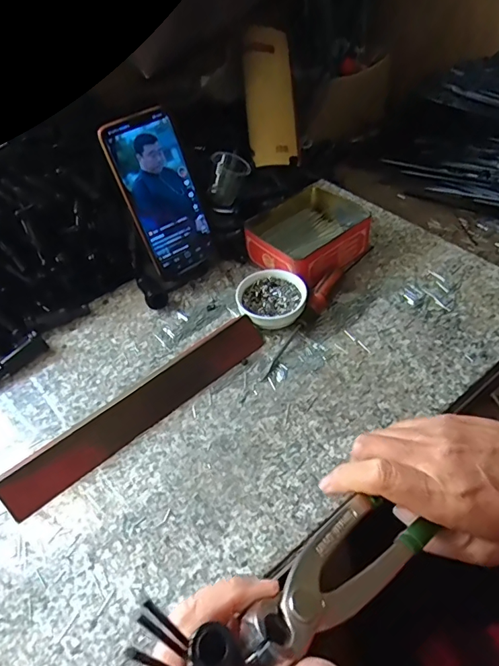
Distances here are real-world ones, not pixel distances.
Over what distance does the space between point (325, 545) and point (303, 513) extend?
0.124 m

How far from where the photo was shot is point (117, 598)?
31.2cm

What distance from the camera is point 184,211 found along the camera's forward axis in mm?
497

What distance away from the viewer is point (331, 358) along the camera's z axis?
43.7 centimetres

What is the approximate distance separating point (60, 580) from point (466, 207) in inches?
25.63

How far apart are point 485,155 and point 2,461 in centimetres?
69.1

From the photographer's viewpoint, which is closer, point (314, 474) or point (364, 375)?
point (314, 474)

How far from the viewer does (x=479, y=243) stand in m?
0.575

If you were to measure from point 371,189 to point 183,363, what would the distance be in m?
0.455

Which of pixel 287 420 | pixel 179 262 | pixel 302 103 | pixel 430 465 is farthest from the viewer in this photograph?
pixel 302 103

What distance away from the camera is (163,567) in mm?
323

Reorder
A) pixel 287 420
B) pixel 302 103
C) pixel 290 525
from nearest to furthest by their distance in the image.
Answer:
pixel 290 525
pixel 287 420
pixel 302 103

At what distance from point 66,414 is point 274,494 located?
212 mm

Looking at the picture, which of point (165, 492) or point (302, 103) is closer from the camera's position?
point (165, 492)

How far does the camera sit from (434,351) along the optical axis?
432mm

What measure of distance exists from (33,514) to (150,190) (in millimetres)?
324

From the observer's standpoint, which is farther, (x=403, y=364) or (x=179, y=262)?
(x=179, y=262)

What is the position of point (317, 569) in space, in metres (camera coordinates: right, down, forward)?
(0.032, 0.110, 0.207)

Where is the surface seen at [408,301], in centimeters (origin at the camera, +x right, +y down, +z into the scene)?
(17.0, -3.4, 47.9)

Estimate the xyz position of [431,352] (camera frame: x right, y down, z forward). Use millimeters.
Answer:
(176, 19, 432)

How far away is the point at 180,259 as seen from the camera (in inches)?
20.03

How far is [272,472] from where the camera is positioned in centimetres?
36.3

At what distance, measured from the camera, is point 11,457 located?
40.1 centimetres
